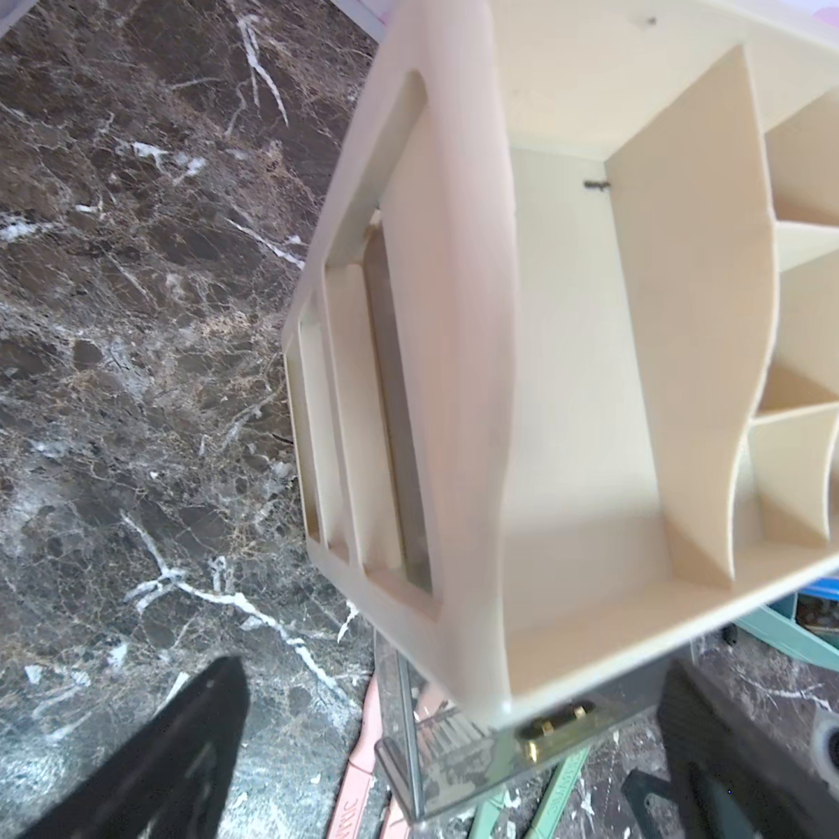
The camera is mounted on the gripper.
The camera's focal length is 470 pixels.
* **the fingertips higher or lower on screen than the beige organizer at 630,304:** lower
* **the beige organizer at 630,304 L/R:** right
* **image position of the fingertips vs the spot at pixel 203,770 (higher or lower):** higher
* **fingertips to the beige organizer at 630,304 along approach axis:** 10 centimetres
